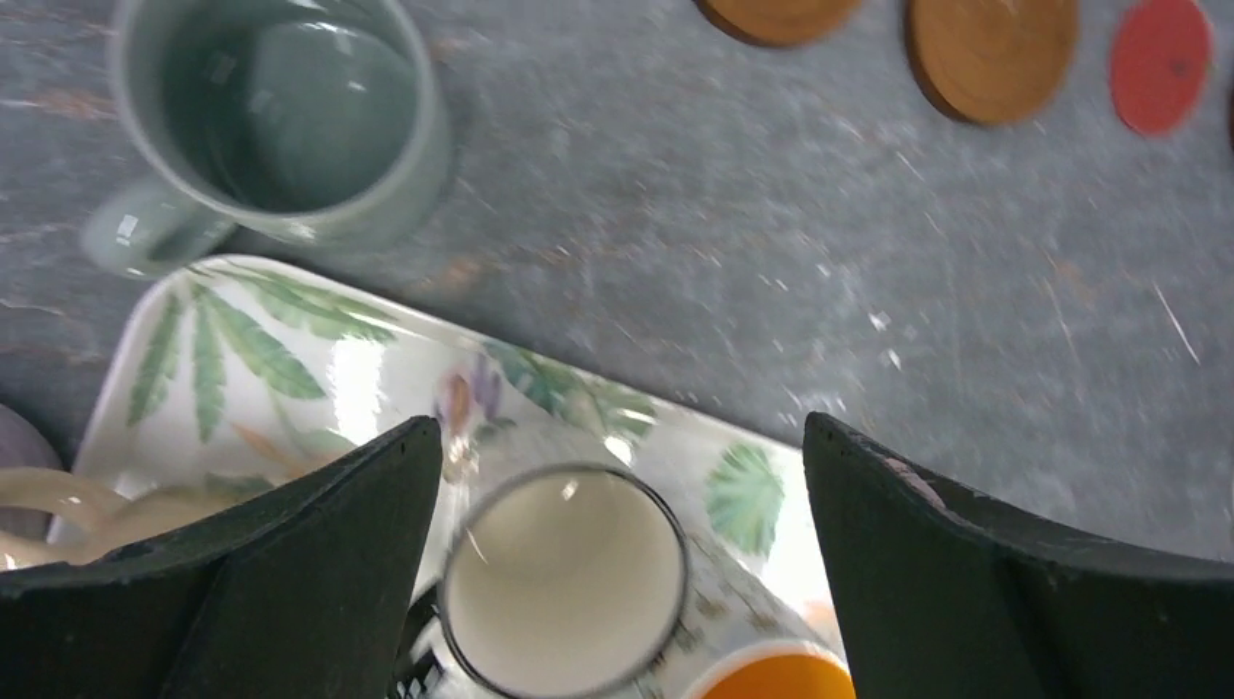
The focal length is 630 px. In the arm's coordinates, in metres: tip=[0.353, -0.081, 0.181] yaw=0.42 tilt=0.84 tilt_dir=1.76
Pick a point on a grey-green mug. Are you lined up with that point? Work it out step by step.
Grey-green mug: at (280, 105)
Where the gripper would land if lowered straight down: (542, 368)
Offset right in the image ≈ -0.111 m
Offset up in the image ≈ 0.117 m
Image right, in the arm's axes = (cos(yaw), sin(yaw)) = (cos(0.42), sin(0.42)) = (0.913, 0.408)
Image up, in the arm's axes = (-sin(yaw), cos(yaw)) = (-0.408, 0.913)
Move = offset right * image right + offset up * image up = -0.111 * (0.913, 0.408) + 0.117 * (-0.408, 0.913) = (-0.149, 0.062) m
Target = tip + move = (0.353, -0.081) + (-0.149, 0.062) = (0.204, -0.019) m
Distance to move = sqrt((-0.149)^2 + 0.062^2) = 0.161 m
Lined up (within 0.02 m)? 0.161 >= 0.02, so no
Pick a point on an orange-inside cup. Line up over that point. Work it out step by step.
Orange-inside cup: at (782, 669)
Where the gripper would land if lowered straight down: (542, 368)
Offset right in the image ≈ 0.069 m
Offset up in the image ≈ -0.098 m
Image right, in the arm's axes = (cos(yaw), sin(yaw)) = (cos(0.42), sin(0.42)) = (0.913, 0.408)
Image up, in the arm's axes = (-sin(yaw), cos(yaw)) = (-0.408, 0.913)
Move = offset right * image right + offset up * image up = 0.069 * (0.913, 0.408) + (-0.098) * (-0.408, 0.913) = (0.103, -0.061) m
Target = tip + move = (0.353, -0.081) + (0.103, -0.061) = (0.456, -0.142) m
Distance to move = sqrt(0.103^2 + (-0.061)^2) = 0.120 m
Lined up already (within 0.02 m)? 0.120 >= 0.02, so no
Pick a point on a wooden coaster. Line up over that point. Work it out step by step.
Wooden coaster: at (991, 44)
Where the gripper would land if lowered straight down: (542, 368)
Offset right in the image ≈ 0.253 m
Offset up in the image ≈ 0.174 m
Image right, in the arm's axes = (cos(yaw), sin(yaw)) = (cos(0.42), sin(0.42)) = (0.913, 0.408)
Image up, in the arm's axes = (-sin(yaw), cos(yaw)) = (-0.408, 0.913)
Move = offset right * image right + offset up * image up = 0.253 * (0.913, 0.408) + 0.174 * (-0.408, 0.913) = (0.160, 0.262) m
Target = tip + move = (0.353, -0.081) + (0.160, 0.262) = (0.513, 0.181) m
Distance to move = sqrt(0.160^2 + 0.262^2) = 0.307 m
Lined up already (within 0.02 m)? 0.307 >= 0.02, so no
